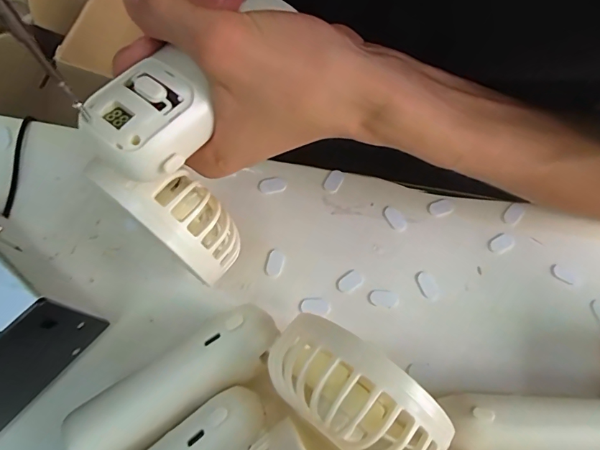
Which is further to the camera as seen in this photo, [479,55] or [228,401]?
[479,55]

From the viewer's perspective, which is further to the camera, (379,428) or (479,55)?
(479,55)

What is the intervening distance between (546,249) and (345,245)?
0.136 meters

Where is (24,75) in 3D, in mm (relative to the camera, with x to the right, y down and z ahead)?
(-527, -286, 785)

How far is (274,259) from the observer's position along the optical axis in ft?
0.868

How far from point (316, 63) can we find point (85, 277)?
7.70 inches

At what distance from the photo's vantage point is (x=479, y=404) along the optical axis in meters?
0.193

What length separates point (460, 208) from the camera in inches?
11.04

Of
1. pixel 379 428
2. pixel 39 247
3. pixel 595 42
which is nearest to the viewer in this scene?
pixel 379 428

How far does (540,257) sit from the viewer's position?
27.2 centimetres

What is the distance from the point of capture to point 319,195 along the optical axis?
0.282 m

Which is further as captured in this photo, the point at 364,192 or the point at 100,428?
the point at 364,192

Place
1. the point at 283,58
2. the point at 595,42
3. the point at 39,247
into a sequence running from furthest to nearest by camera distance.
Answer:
the point at 39,247 > the point at 595,42 > the point at 283,58

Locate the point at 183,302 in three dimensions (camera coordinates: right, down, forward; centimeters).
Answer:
(-7.2, 4.8, 25.4)

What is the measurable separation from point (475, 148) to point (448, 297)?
0.344 feet

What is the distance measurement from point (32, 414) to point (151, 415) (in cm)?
8.9

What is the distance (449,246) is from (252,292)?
134 mm

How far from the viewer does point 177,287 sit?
0.256 metres

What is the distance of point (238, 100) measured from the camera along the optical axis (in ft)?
0.535

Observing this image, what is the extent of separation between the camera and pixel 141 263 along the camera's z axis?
263 mm

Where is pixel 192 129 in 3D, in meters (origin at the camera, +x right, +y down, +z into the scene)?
(-0.045, -0.040, 0.173)

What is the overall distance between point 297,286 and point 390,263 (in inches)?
2.48

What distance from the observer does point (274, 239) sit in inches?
10.63
